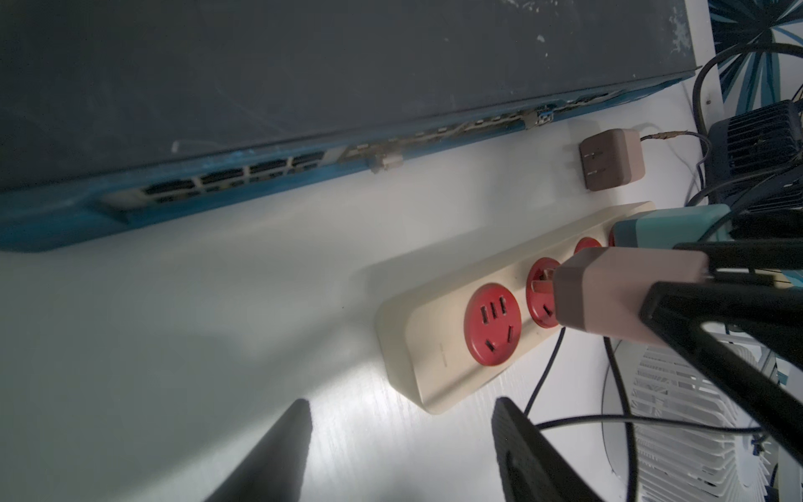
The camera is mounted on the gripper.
fingertip-to-power strip at (425, 321) lateral offset: 0.4 inches right.
the power strip at (425, 321) offset from the gripper tips along pointing direction: 1.3 inches.
